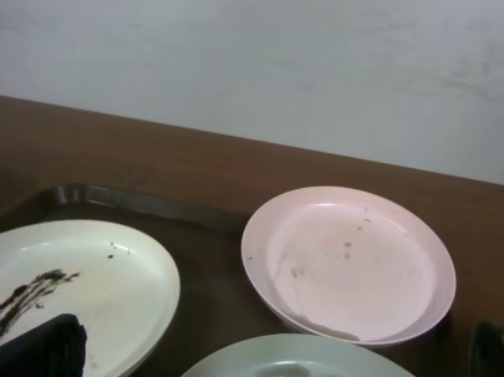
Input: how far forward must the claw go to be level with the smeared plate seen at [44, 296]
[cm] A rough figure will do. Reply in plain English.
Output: Ignoring sideways offset, the smeared plate seen at [44, 296] is ahead of the fingertips along the tool axis by 18 centimetres.
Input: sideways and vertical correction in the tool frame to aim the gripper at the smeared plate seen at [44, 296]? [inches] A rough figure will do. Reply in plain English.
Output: To center the smeared plate seen at [44, 296] on the tool axis, the gripper moves 7 inches to the left and 5 inches down.
